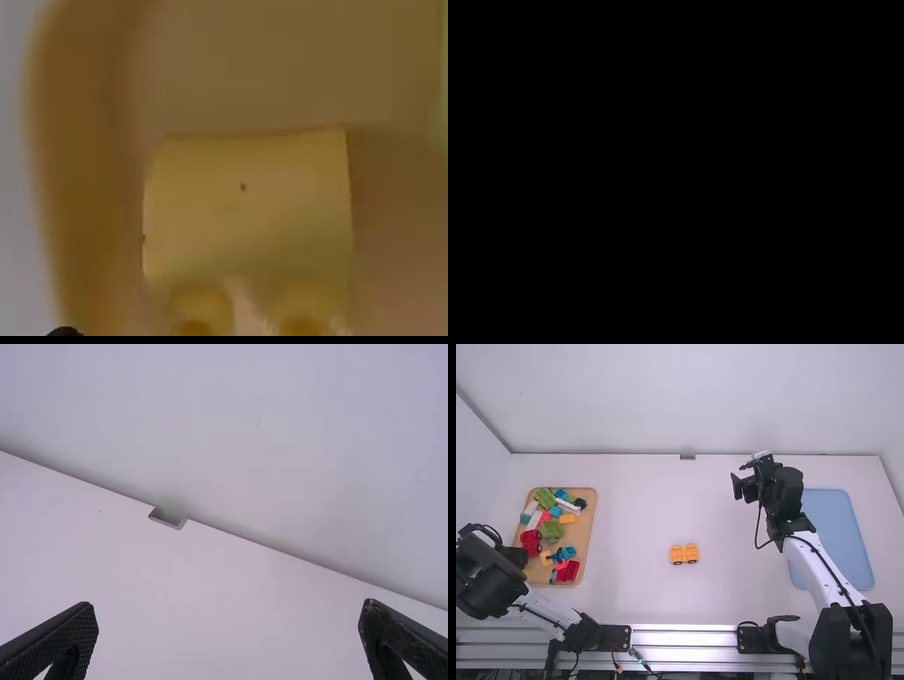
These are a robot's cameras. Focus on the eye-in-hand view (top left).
### Find the distance between the curved yellow brick at (x=247, y=207) and the camera. Reply in plain English.
Approximately 91 millimetres.

### quick check: the surface at (x=41, y=268) or the surface at (x=386, y=121) closer to cam? Reply in plain English.
The surface at (x=386, y=121), I think.

### What's the z-distance of the surface at (x=361, y=276) from the camera? Reply in plain English.
The camera is 113 millimetres from the surface at (x=361, y=276).

### For this image, is the surface at (x=259, y=213) less than 58 millimetres away from the camera?
no

### depth from camera for the surface at (x=228, y=19)
Reply in plain English.
Somewhere near 99 millimetres.

### How far from the camera would you say the surface at (x=367, y=227) is? Reply in plain English.
109 millimetres, roughly.

### i need the depth for the surface at (x=225, y=128)
Reply in plain English.
106 millimetres.

